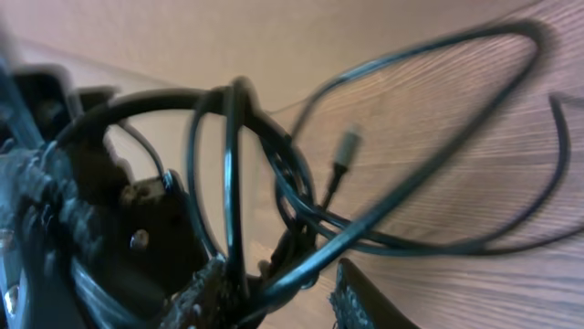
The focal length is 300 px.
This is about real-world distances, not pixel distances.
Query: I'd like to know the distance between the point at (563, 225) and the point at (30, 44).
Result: Approximately 0.911 m.
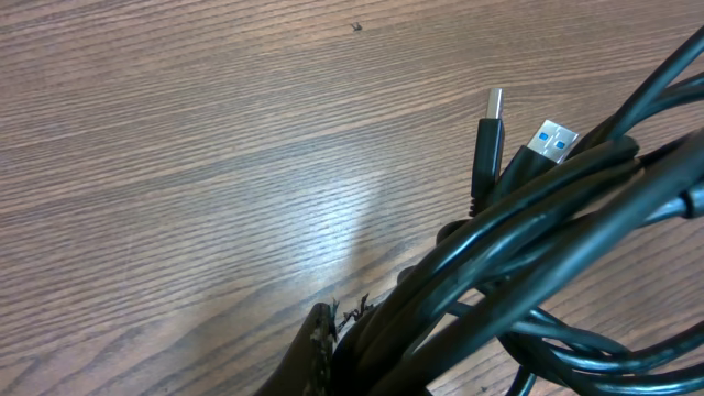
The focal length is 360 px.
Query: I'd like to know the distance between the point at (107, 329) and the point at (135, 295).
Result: Approximately 0.024 m.
